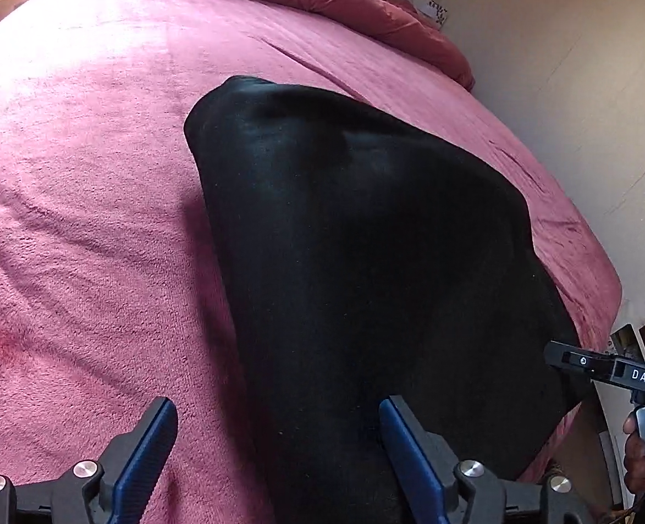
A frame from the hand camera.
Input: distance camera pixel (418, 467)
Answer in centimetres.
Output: about 7.7 cm
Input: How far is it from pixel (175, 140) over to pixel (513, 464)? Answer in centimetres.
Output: about 30.1 cm
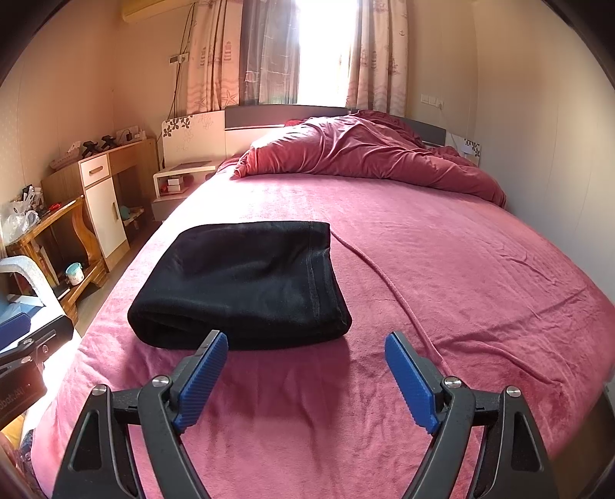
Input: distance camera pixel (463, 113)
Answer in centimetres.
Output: about 162.1 cm
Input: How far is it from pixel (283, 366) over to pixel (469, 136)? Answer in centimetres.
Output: about 272.0 cm
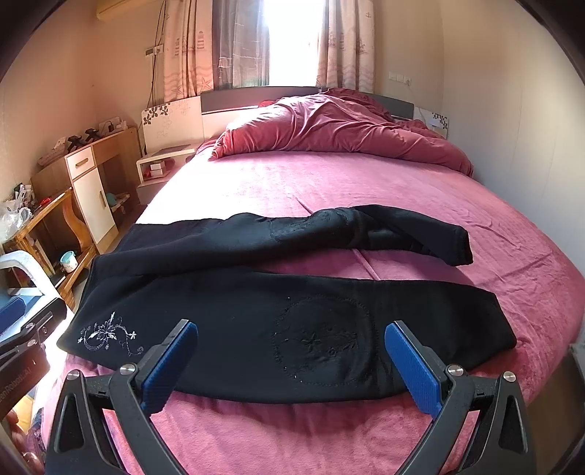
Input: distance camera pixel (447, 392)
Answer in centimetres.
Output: about 5.7 cm
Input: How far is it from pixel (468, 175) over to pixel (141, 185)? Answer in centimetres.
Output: about 244.4 cm
